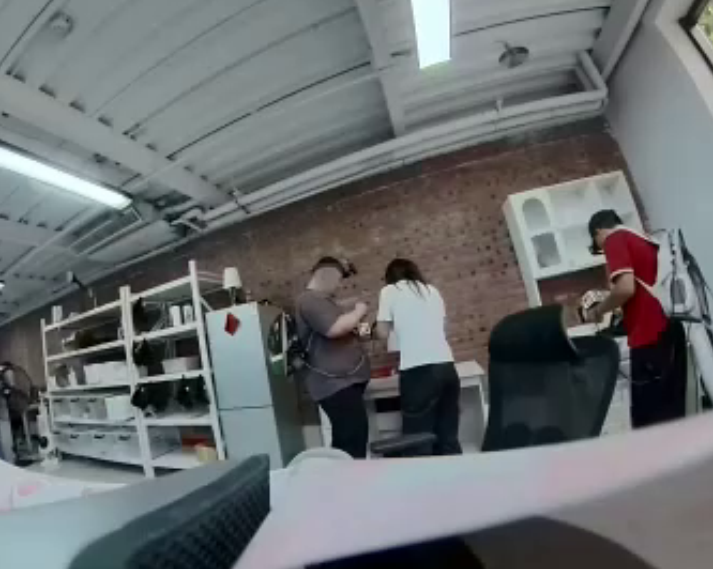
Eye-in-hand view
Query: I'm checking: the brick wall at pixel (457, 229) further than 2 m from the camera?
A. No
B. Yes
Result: B. Yes
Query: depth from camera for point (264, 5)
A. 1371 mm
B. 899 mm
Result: A. 1371 mm
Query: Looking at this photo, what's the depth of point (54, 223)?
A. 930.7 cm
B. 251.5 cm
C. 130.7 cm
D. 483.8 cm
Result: B. 251.5 cm
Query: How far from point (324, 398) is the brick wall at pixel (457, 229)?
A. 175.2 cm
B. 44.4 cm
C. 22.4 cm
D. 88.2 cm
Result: A. 175.2 cm
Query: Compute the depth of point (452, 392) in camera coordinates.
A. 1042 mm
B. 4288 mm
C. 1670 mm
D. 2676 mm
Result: C. 1670 mm
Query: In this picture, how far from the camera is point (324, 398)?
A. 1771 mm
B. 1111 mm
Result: A. 1771 mm
